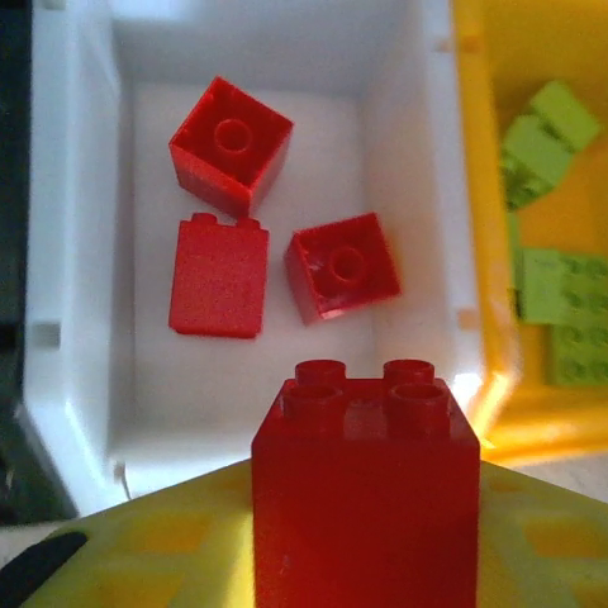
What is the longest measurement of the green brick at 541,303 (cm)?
close to 3.1 centimetres
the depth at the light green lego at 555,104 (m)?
Its depth is about 0.220 metres.
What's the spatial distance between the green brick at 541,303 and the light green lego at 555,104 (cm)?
roughly 9.2 centimetres
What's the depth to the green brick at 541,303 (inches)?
Its depth is about 8.0 inches.
